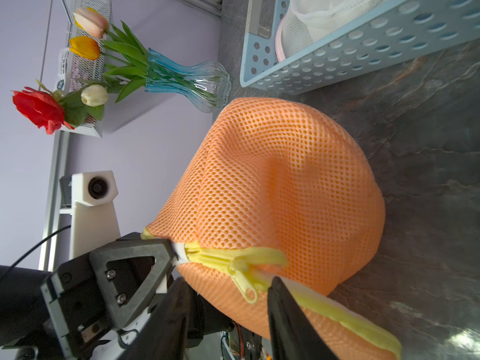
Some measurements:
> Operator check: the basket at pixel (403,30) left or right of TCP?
right
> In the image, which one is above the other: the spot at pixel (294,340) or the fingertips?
the fingertips
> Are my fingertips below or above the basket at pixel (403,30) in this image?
below
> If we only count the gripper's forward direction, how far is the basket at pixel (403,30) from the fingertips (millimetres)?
91
